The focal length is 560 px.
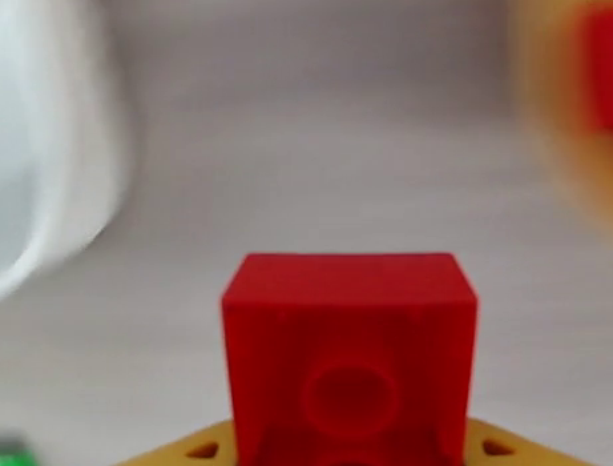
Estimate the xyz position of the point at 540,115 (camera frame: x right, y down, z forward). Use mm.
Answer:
(84, -41, 187)

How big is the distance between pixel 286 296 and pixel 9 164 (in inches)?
9.41

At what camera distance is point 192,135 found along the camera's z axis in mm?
223

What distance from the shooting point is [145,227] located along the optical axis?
23.3 cm

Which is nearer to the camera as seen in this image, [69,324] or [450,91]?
[450,91]

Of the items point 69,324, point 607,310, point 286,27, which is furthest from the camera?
point 69,324

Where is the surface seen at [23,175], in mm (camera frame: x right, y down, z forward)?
(-139, -24, 246)

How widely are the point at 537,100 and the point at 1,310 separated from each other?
27.4 centimetres

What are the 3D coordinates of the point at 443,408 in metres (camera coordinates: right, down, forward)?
(0.016, 0.022, 0.065)

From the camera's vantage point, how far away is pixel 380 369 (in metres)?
0.063

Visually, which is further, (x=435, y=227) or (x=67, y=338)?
(x=67, y=338)

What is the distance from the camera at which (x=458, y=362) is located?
63mm

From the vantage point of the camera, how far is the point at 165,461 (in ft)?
0.258

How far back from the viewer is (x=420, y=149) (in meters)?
0.200

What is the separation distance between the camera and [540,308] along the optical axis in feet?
0.638

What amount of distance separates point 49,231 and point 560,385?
192 mm

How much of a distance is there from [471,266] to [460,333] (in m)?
0.144

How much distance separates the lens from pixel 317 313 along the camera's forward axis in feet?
0.202

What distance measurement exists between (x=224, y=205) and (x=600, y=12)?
6.14 inches

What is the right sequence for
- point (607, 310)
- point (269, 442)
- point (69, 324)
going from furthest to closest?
point (69, 324), point (607, 310), point (269, 442)

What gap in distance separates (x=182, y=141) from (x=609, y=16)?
16.8cm

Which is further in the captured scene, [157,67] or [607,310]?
[157,67]

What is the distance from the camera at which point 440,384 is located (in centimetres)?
6.4
